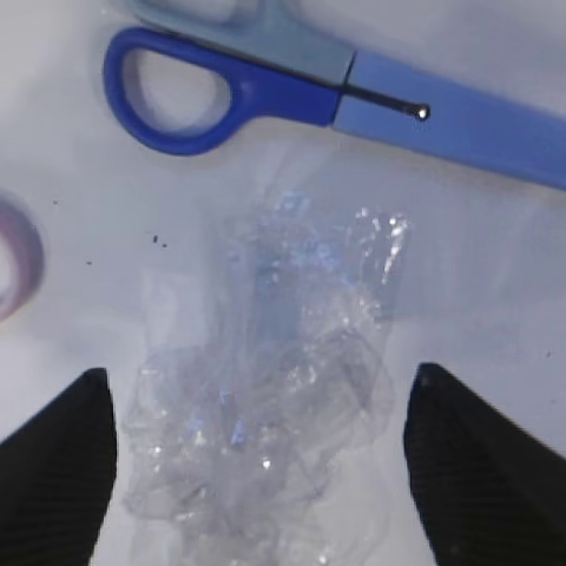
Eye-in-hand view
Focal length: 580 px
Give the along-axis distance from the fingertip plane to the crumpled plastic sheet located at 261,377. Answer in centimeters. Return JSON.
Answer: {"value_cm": 3.3}
